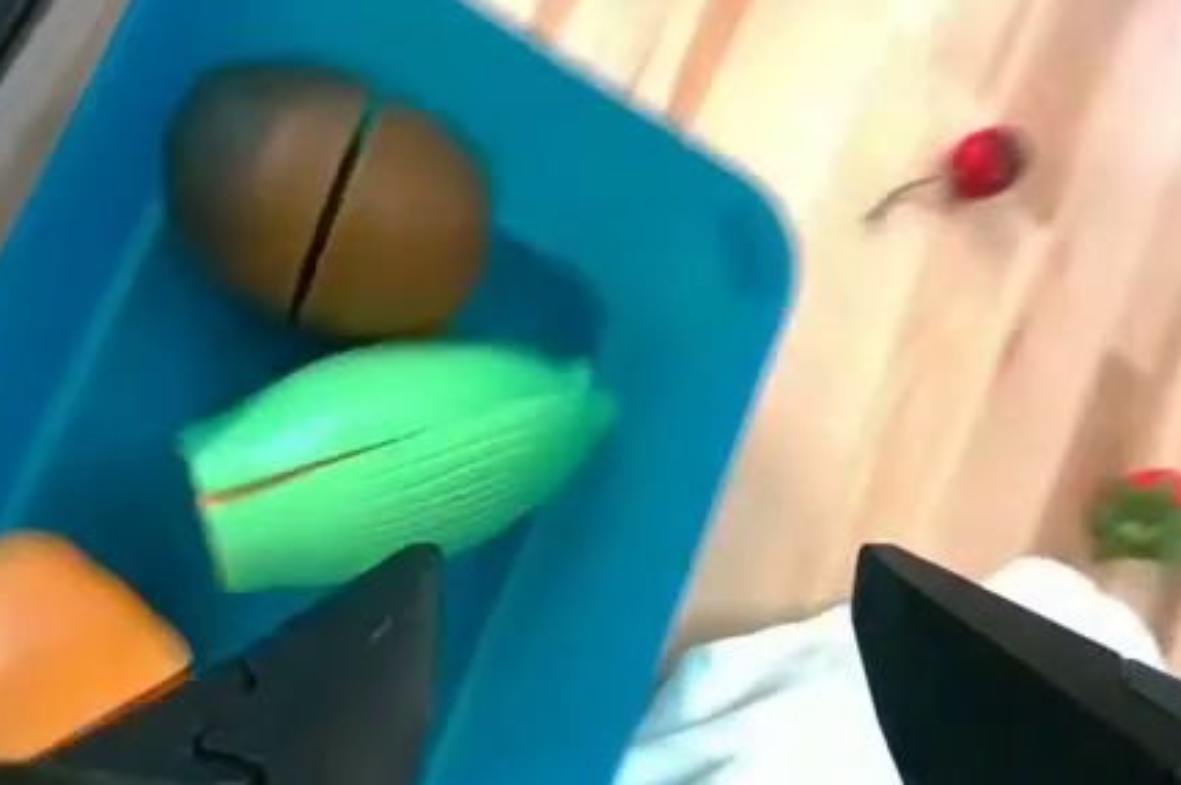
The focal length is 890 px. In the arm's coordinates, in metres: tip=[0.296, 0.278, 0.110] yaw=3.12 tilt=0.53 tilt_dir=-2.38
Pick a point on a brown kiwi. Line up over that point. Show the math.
Brown kiwi: at (330, 188)
Where the gripper would land: (481, 534)
Offset right in the image ≈ -0.032 m
Offset up in the image ≈ 0.066 m
Image right, in the arm's axes = (cos(yaw), sin(yaw)) = (cos(3.12), sin(3.12)) = (-1.000, 0.022)
Image up, in the arm's axes = (-sin(yaw), cos(yaw)) = (-0.022, -1.000)
Move = offset right × image right + offset up × image up = -0.032 × (-1.000, 0.022) + 0.066 × (-0.022, -1.000) = (0.031, -0.067) m
New position = tip + move = (0.296, 0.278) + (0.031, -0.067) = (0.327, 0.211) m
Distance to move = √(0.031² + (-0.067)²) = 0.074 m
Lined up before the move (within 0.02 m)? 0.074 ≥ 0.02, so no
